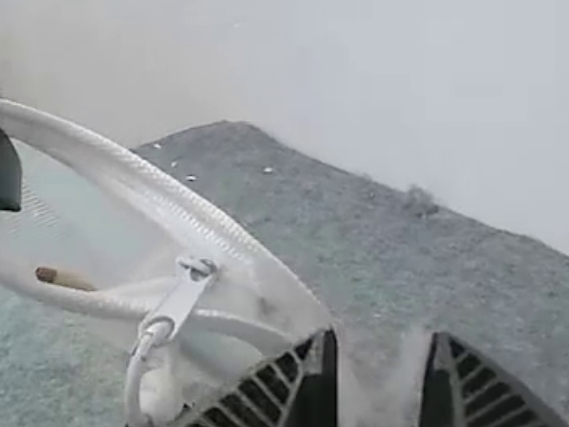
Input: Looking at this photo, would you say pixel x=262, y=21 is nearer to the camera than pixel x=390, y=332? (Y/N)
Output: N.
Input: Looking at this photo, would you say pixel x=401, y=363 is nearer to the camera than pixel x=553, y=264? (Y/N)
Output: Y.
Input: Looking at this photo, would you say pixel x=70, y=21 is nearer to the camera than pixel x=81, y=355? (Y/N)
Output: N.
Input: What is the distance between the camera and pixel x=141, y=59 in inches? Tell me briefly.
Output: I'd say 32.9 inches.
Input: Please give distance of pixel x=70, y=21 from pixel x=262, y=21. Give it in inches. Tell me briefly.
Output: Best guess: 14.4 inches.
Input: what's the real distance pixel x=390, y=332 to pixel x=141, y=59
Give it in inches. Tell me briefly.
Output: Roughly 20.4 inches in a straight line.
